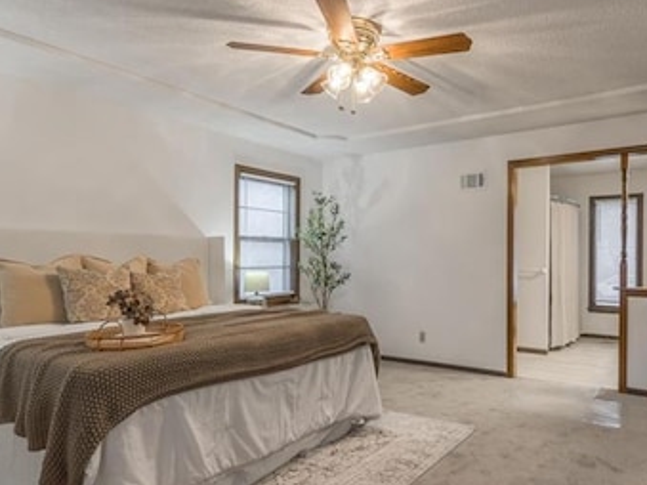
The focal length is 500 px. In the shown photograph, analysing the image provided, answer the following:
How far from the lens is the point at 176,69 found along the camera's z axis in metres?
3.61

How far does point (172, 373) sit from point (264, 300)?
2888 mm

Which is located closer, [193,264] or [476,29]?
[476,29]

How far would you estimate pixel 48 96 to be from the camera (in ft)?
13.2

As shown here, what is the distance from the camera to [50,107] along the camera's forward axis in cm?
403

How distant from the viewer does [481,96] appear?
391 centimetres

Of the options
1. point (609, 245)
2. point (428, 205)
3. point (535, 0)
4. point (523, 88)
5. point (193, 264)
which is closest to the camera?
point (535, 0)

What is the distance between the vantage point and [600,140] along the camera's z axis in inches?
171

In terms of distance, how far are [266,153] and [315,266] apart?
1.42 metres

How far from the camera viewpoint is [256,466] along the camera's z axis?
2.71 metres

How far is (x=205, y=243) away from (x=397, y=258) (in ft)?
7.10

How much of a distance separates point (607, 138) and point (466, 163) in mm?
1403

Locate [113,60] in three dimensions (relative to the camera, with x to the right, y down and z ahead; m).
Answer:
(-1.35, -1.20, 3.48)

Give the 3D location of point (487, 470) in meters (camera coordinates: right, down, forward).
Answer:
(0.95, 1.30, 2.70)

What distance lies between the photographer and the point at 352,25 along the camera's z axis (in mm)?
2315

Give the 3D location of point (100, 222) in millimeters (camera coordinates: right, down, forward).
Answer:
(-1777, -158, 4293)

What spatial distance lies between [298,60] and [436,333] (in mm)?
3358

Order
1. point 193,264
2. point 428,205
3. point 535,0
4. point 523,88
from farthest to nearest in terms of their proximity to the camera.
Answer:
1. point 428,205
2. point 193,264
3. point 523,88
4. point 535,0

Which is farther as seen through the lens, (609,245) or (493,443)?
(609,245)

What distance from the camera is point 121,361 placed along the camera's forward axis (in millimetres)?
2223

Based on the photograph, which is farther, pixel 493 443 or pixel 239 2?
pixel 493 443

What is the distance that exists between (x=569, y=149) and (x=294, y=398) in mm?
3497

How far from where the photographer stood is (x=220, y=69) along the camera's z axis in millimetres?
3581
